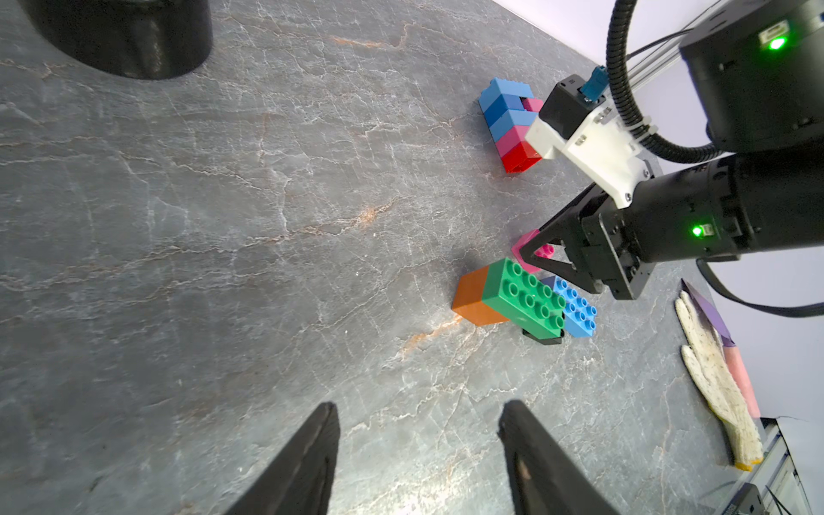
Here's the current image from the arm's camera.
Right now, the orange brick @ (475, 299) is 14 cm from the gripper tips.
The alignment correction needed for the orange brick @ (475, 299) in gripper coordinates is 5 cm right and 4 cm down.
